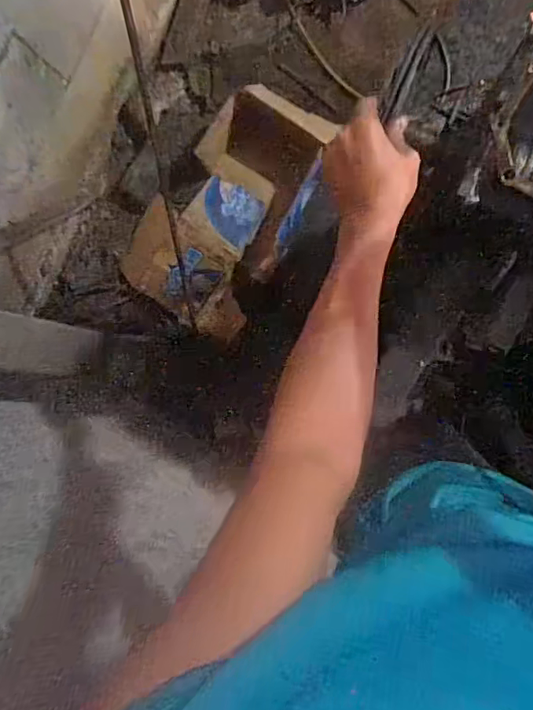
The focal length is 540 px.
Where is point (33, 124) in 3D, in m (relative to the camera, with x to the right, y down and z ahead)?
(-0.484, -0.479, 1.121)

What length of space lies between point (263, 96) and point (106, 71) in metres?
0.36

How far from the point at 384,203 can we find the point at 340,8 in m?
1.03

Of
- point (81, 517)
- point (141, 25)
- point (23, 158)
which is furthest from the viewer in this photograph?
point (141, 25)

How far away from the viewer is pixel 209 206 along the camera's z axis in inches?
54.03

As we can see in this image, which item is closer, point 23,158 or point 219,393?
point 23,158

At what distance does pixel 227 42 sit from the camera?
134.9cm

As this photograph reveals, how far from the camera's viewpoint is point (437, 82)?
4.324 ft

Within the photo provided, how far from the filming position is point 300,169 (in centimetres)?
130.3

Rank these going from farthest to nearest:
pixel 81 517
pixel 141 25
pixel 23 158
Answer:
pixel 141 25
pixel 23 158
pixel 81 517

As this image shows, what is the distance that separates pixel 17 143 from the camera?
1.12 m

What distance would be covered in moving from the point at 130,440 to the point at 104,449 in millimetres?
97

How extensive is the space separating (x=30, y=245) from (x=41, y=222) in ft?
0.20

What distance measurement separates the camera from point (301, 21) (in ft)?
4.18

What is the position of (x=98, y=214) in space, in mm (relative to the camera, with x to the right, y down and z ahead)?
(-454, -382, 1461)

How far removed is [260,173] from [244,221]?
125 mm

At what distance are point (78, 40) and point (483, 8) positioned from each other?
94.1 cm

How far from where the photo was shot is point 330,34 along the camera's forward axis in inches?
51.21

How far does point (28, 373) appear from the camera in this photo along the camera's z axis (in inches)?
41.21

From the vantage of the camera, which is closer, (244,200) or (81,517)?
(81,517)

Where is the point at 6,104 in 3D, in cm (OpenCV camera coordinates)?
(-50.0, -48.2, 103.9)

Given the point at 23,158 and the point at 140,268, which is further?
the point at 140,268

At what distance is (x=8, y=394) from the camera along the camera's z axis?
96.3 cm
